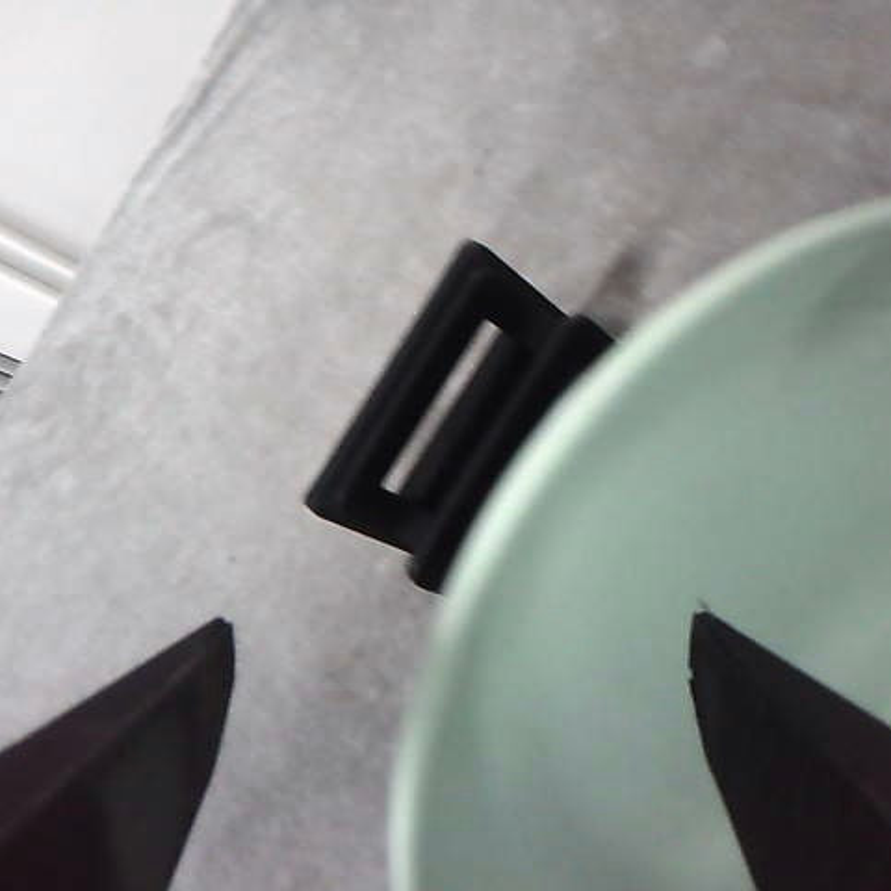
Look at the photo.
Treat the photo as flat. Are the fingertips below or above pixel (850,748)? In the photo, the fingertips are above pixel (850,748).
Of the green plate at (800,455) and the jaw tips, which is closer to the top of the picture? The green plate at (800,455) is closer to the top edge than the jaw tips.
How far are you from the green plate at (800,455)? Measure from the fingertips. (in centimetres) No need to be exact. The green plate at (800,455) is 8 centimetres away.
